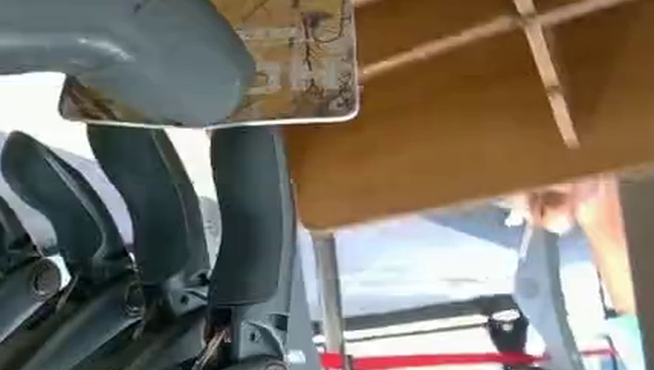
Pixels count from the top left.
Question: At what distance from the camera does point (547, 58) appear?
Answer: It's 189 millimetres away.

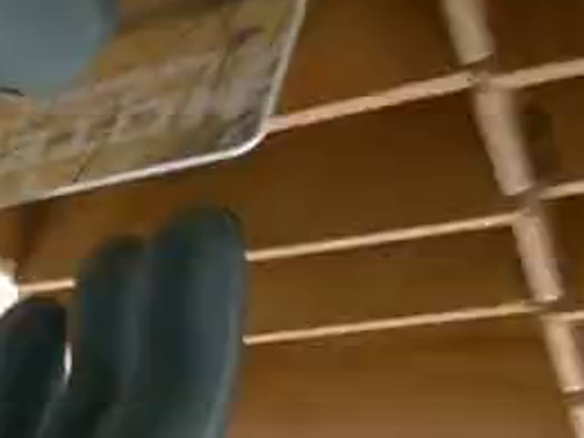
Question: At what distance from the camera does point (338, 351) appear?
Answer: It's 252 millimetres away.

